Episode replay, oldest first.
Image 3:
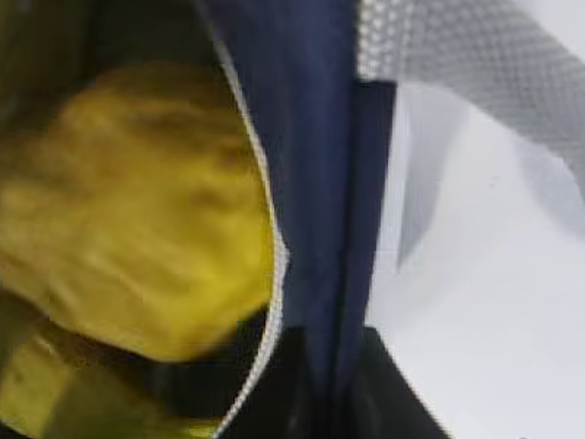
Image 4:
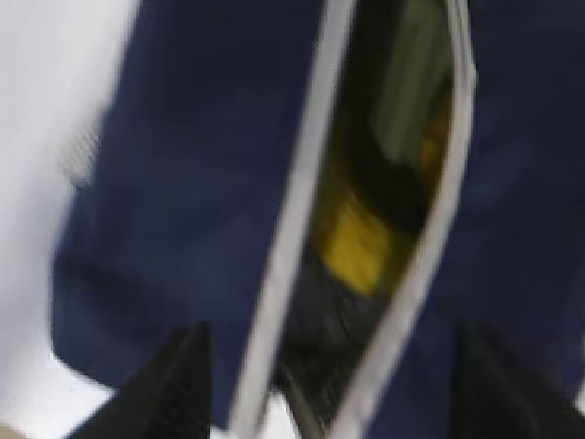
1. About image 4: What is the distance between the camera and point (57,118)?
41.8 centimetres
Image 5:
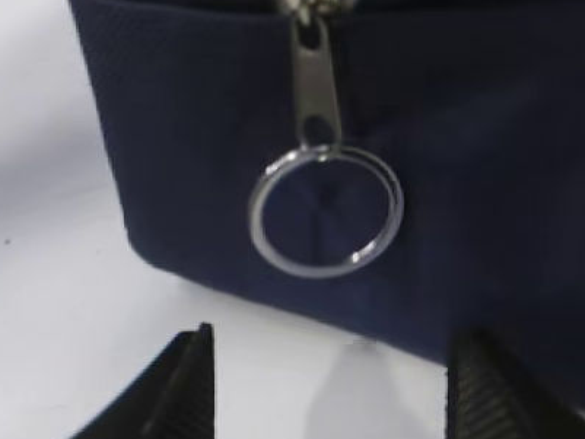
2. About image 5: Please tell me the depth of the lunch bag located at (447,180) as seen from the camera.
12.5 centimetres
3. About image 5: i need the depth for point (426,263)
14.0 centimetres
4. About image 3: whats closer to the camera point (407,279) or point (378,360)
point (378,360)
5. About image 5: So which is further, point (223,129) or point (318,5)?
point (223,129)
